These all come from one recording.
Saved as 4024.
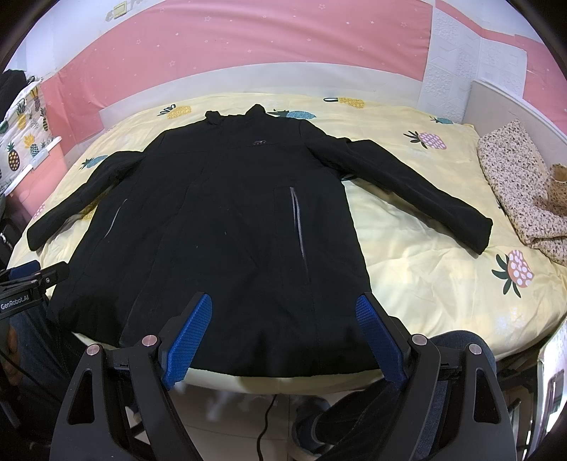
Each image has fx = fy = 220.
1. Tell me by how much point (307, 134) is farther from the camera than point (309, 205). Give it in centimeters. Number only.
16
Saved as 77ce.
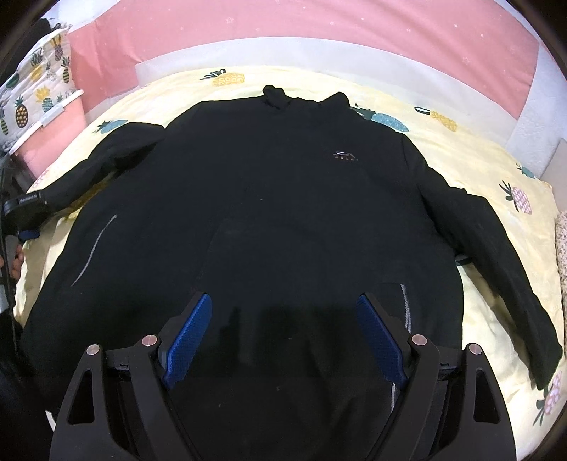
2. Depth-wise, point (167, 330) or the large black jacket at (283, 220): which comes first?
point (167, 330)
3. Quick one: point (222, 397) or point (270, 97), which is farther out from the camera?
point (270, 97)
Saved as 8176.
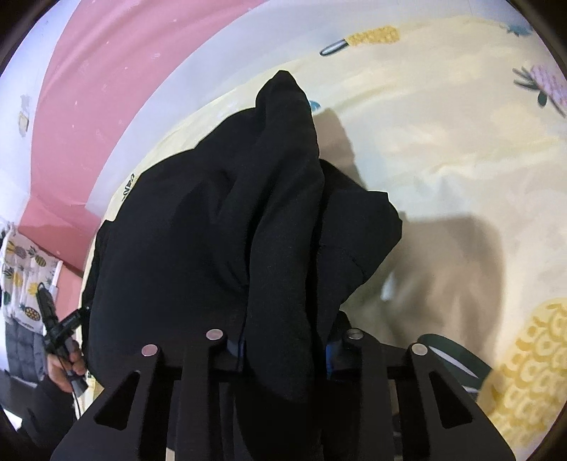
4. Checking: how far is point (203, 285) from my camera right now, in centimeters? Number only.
15
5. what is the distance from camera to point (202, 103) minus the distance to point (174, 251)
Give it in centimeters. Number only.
30
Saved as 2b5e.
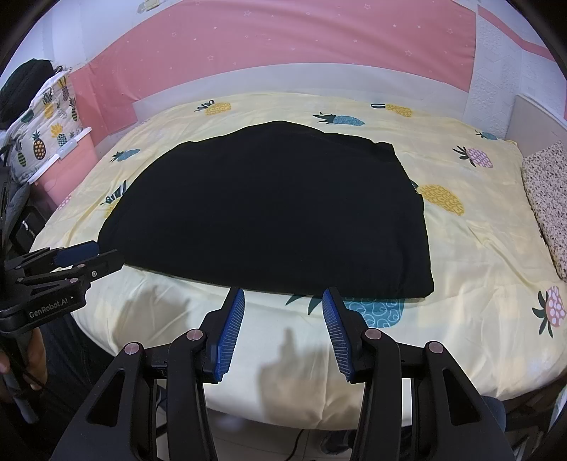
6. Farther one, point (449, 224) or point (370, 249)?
point (449, 224)
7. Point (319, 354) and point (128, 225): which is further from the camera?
point (128, 225)
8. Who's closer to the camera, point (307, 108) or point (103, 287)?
point (103, 287)
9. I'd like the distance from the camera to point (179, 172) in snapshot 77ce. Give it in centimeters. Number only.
27
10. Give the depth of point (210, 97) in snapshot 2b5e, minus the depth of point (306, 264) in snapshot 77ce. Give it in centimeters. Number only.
65
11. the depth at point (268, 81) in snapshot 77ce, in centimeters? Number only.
55
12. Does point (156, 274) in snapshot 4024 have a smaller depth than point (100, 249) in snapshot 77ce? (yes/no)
No
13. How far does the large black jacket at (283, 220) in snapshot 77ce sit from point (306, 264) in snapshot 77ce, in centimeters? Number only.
6
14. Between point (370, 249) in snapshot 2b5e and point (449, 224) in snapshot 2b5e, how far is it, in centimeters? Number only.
23
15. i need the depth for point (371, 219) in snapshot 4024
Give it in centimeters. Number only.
36
